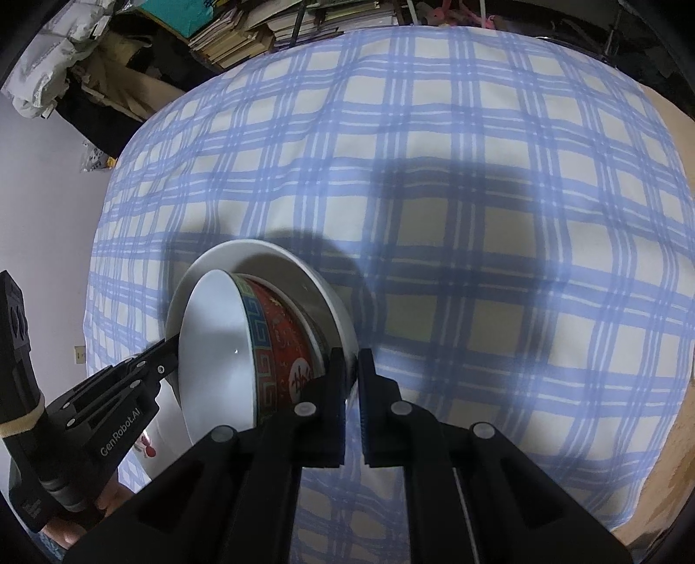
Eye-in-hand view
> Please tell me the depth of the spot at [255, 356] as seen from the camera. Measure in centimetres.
9.5 centimetres.
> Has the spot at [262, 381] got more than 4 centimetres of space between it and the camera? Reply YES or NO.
YES.
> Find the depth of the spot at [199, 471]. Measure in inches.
1.9 inches.
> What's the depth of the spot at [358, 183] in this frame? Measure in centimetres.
15.6 centimetres.
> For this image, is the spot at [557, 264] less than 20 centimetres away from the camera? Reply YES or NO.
YES.
